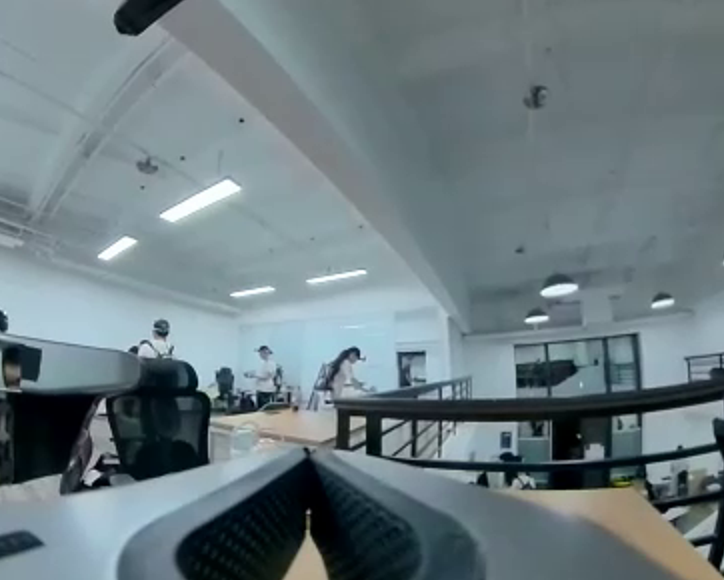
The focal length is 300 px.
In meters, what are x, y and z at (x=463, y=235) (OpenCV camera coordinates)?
(1.823, -0.982, 5.314)

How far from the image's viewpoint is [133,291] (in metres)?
4.937

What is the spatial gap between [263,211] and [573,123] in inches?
171.55

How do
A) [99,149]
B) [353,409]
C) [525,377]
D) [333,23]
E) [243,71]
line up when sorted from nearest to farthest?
[243,71], [353,409], [333,23], [99,149], [525,377]

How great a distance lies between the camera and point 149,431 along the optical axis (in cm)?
100.7

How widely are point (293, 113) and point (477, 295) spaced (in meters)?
6.629

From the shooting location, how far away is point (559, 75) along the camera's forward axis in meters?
2.262

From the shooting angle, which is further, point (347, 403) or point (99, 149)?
point (99, 149)

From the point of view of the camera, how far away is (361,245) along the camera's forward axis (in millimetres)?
5921

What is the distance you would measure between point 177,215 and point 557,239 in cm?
615.9

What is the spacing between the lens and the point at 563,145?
3.132m

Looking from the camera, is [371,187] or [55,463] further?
[371,187]

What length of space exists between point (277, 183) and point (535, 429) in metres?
8.003

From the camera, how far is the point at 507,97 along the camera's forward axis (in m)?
2.580

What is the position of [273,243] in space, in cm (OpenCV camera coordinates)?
(-172.9, -93.5, 564.3)

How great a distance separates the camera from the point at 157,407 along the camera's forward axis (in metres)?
1.082

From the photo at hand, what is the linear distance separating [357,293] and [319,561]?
5.921m

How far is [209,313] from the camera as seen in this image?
634.2 centimetres

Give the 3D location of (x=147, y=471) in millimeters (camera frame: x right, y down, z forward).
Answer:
(-866, 759, 923)

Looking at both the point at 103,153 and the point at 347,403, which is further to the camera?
the point at 103,153

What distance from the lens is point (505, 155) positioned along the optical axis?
3398 millimetres

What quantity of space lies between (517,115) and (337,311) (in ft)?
15.345

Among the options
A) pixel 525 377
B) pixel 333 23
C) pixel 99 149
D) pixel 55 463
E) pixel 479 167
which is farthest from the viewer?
pixel 525 377
